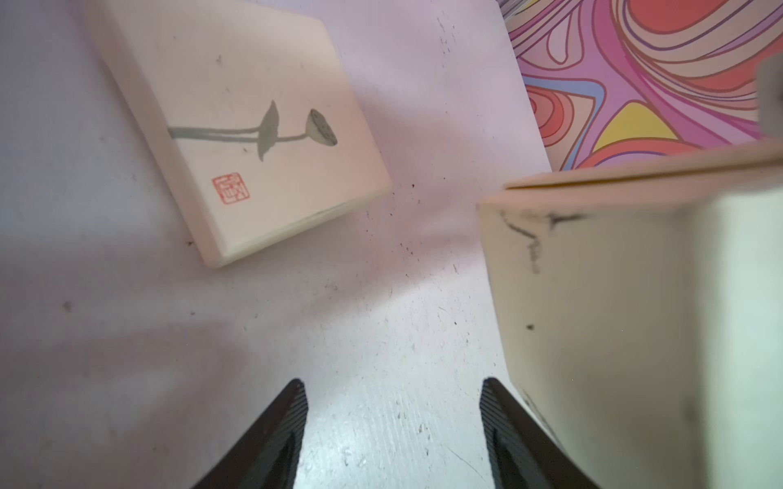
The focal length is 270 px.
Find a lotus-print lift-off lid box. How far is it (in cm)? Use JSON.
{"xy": [229, 73], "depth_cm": 9.8}
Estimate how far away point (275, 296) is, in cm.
12.7
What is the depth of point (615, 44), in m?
0.495
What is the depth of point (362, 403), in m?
0.145
